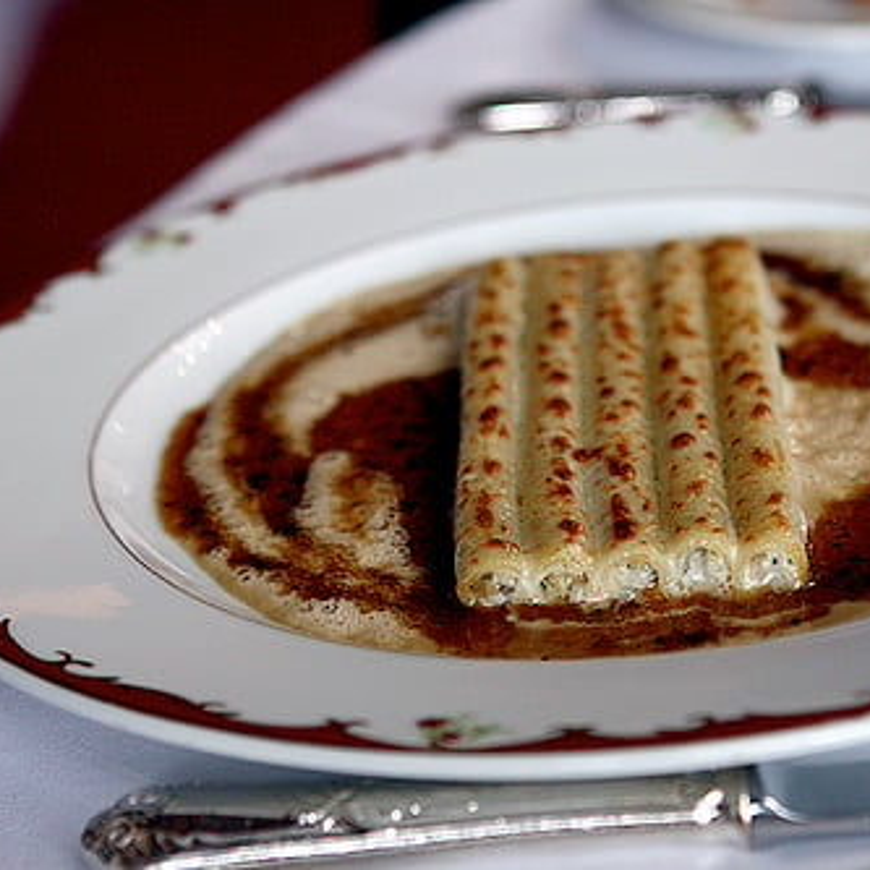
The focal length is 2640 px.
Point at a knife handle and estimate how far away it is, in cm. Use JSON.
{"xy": [395, 819], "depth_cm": 43.3}
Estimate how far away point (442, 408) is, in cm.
57.8
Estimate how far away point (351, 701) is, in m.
0.446
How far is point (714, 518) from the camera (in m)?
0.498
